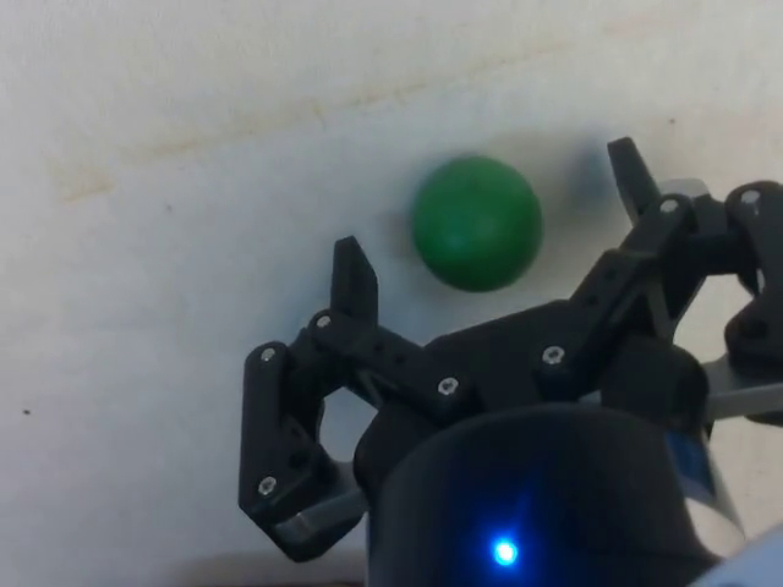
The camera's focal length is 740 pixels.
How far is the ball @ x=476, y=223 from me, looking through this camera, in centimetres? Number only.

21.7

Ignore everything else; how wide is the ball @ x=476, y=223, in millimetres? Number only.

44

